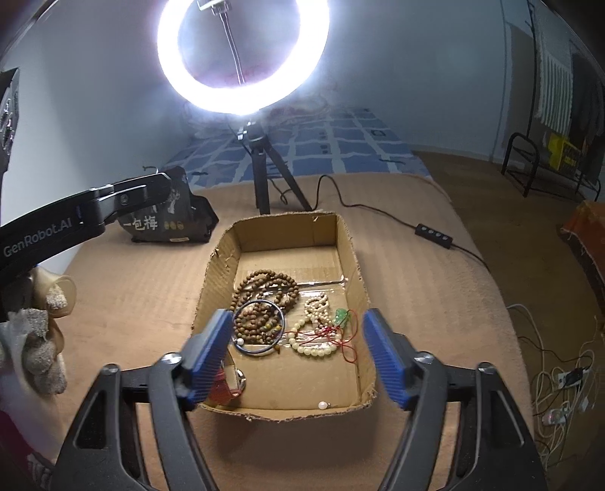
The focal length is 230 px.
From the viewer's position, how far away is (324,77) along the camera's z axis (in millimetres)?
797

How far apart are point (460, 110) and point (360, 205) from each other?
158.1 cm

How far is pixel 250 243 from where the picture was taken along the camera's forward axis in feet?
1.182

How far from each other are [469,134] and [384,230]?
1.695 meters

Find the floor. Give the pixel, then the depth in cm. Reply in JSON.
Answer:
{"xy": [485, 207], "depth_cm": 92.3}

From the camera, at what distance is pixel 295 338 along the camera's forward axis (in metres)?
0.257

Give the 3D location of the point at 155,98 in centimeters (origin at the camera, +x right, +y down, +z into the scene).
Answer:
(-62.6, -67.3, 71.5)

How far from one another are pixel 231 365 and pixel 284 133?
0.906 meters

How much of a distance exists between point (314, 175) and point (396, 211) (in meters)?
0.235

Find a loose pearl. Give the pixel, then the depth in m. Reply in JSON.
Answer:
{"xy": [323, 405], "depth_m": 0.194}

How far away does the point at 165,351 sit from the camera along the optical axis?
0.256m

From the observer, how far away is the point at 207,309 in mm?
247

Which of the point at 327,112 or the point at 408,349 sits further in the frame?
the point at 327,112

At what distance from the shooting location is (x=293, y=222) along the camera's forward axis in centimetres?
33.9

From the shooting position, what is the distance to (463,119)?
1.189 m

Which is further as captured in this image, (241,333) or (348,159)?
(348,159)

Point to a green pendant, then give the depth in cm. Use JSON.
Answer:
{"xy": [342, 317], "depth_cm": 26.4}

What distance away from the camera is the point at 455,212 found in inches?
16.15

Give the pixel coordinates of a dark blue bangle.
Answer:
(260,328)

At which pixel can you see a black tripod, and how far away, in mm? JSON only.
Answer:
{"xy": [264, 177], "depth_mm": 343}

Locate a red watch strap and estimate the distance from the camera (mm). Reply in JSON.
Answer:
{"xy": [223, 385], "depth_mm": 174}

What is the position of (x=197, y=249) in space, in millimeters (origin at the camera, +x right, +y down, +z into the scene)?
(-183, -4, 398)

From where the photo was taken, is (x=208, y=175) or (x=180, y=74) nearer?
(x=180, y=74)
